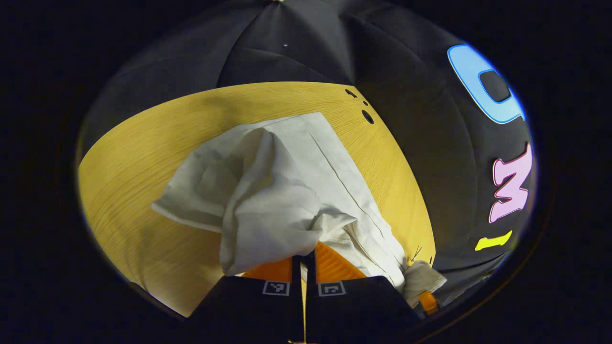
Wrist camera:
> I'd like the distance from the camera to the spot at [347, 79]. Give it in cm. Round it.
The spot at [347, 79] sits about 42 centimetres away.
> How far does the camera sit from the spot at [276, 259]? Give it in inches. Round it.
Estimated at 4 inches.
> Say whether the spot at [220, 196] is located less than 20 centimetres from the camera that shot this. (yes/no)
Yes.
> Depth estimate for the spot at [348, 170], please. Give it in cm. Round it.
Looks like 22 centimetres.
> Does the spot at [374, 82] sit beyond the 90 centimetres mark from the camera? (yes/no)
No.
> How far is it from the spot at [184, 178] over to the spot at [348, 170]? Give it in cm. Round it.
Estimated: 20 centimetres.
